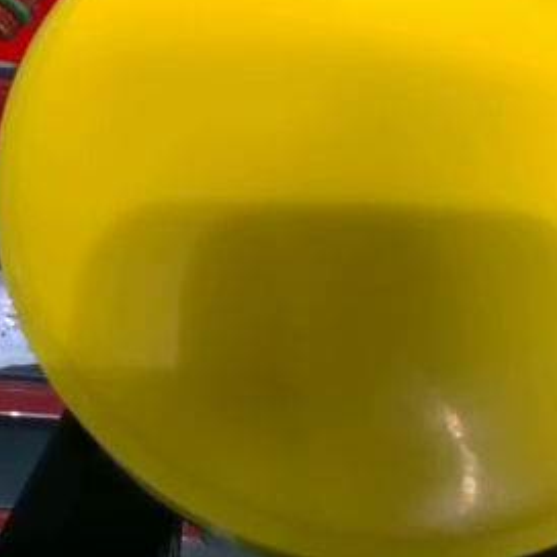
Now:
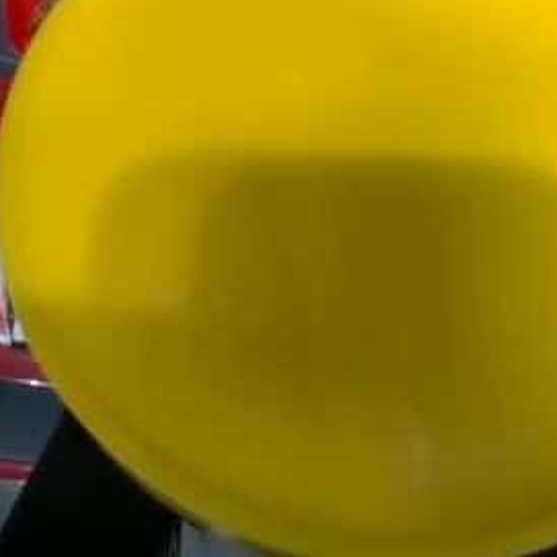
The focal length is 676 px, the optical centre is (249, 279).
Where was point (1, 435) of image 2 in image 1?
out of view
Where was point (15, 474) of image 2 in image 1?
out of view
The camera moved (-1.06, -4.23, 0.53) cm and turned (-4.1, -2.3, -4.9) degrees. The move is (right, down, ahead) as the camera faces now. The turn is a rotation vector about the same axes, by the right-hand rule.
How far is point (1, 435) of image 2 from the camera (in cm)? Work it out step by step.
Same point in image 1: out of view, so can't triangulate
Depth ≈ 102.4 cm
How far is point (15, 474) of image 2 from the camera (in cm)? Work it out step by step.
Same point in image 1: out of view, so can't triangulate
Depth ≈ 102.7 cm
